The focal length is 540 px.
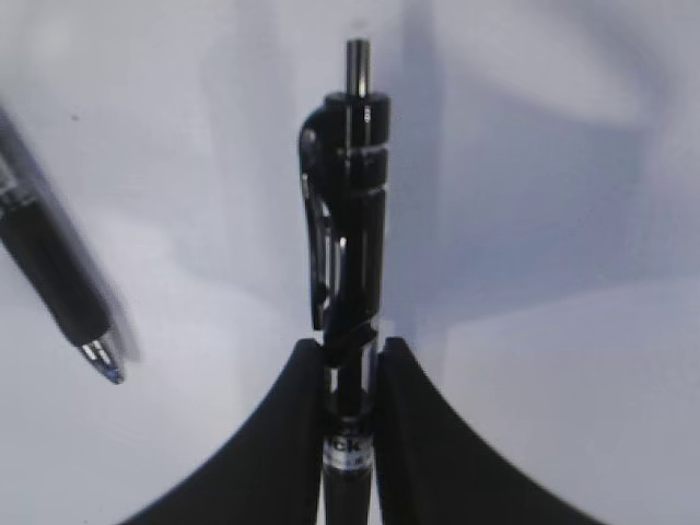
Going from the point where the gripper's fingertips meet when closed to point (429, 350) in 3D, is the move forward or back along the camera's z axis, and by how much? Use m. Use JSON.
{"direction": "forward", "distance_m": 0.027}

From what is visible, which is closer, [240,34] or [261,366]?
[240,34]

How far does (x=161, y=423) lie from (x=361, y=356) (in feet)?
0.333

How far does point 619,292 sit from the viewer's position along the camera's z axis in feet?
0.435

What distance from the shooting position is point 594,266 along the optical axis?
0.428 ft

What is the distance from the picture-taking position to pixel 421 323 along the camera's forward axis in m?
0.145

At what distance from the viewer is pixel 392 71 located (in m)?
0.116

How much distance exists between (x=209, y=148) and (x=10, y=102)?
50mm

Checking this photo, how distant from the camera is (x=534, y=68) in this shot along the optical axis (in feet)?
0.368

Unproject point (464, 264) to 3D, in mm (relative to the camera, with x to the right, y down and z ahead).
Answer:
(28, 6, 135)

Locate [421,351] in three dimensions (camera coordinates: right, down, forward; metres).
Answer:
(0.019, 0.030, 0.149)

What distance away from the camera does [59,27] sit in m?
0.122

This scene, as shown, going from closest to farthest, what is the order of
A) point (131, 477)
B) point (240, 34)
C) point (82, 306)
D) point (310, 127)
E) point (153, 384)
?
point (310, 127)
point (240, 34)
point (82, 306)
point (153, 384)
point (131, 477)

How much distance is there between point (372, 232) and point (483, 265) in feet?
0.155

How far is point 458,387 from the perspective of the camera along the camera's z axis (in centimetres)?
15.3

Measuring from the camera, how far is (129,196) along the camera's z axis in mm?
139

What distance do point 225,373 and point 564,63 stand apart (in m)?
0.123

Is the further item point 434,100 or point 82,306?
point 82,306

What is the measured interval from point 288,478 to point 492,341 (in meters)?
0.088

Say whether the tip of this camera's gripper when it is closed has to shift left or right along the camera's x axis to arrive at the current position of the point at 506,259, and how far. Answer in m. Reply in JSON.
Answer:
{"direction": "right", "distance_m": 0.039}

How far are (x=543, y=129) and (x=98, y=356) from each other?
137mm

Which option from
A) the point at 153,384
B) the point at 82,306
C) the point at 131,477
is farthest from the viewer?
the point at 131,477

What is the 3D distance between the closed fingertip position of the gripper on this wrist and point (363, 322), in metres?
0.020

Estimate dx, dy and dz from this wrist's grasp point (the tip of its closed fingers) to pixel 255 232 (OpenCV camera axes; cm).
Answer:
(-2.4, -2.8, 1.8)

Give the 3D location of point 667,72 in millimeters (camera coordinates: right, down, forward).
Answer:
(64, -34, 109)

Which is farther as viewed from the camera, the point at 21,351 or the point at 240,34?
the point at 21,351

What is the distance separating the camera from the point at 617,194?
0.122 metres
